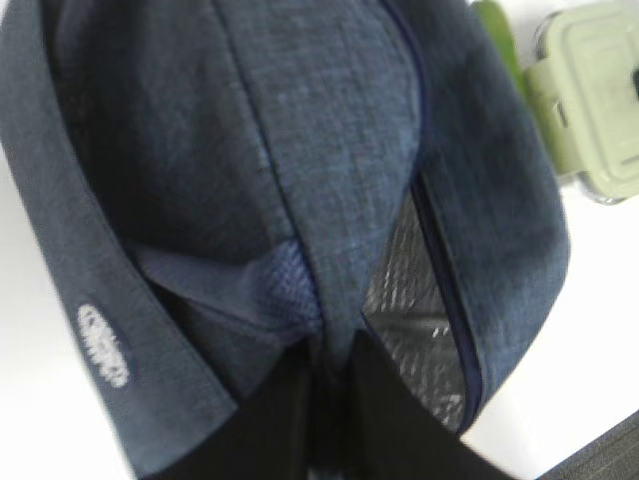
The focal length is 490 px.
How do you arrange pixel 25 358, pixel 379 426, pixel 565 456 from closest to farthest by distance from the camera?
pixel 379 426 < pixel 25 358 < pixel 565 456

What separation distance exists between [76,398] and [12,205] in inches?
4.11

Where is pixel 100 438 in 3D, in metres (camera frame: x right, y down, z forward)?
(-0.109, 0.107, 0.247)

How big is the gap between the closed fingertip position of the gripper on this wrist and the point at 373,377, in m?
0.031

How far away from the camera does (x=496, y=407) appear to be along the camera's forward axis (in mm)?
324

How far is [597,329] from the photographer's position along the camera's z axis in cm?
36.4

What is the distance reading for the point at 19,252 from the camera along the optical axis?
0.830 ft

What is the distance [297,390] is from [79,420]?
8.26 inches

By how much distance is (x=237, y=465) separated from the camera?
2.53 inches

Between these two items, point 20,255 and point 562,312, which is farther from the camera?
point 562,312

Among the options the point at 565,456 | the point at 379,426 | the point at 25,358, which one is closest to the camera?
the point at 379,426

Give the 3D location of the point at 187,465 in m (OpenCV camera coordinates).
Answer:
(-0.017, 0.031, 0.064)

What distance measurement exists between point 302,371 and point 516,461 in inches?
11.56

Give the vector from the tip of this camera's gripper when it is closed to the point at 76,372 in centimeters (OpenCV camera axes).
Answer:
(-12.5, 4.0, 13.0)

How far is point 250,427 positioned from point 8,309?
0.734ft

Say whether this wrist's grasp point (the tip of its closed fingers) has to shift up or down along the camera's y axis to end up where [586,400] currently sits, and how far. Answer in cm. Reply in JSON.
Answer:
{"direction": "down", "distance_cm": 8.9}

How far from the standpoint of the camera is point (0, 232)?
252 mm

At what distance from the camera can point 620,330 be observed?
14.59 inches

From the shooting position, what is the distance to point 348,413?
8.9 cm

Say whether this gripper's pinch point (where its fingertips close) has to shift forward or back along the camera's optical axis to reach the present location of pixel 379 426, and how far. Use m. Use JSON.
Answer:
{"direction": "back", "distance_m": 0.044}

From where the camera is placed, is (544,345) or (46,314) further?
(544,345)

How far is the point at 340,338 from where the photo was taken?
9.3cm

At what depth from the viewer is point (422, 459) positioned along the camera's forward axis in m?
0.067

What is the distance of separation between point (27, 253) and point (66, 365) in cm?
6.1

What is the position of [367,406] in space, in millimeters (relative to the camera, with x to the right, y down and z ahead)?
(8, 30, 81)

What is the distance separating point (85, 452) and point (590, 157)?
36.4 centimetres

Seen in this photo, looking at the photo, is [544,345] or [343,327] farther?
[544,345]
